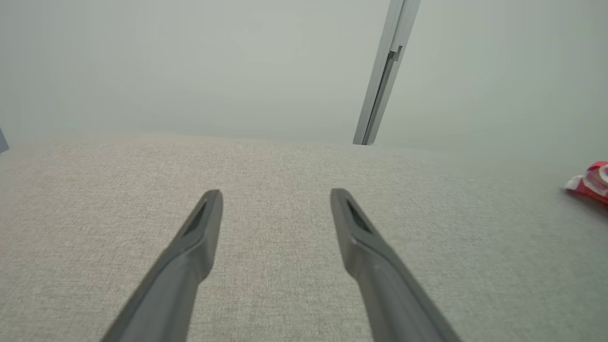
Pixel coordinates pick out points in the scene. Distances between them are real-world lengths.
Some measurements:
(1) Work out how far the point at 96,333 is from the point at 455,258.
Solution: 28.4 cm
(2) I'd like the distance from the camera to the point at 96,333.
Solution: 15.0 cm
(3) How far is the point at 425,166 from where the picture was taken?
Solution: 41.9 cm
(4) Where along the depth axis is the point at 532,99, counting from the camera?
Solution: 80.5 cm
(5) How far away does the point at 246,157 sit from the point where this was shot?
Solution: 36.5 cm
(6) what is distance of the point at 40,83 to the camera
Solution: 60.5 cm
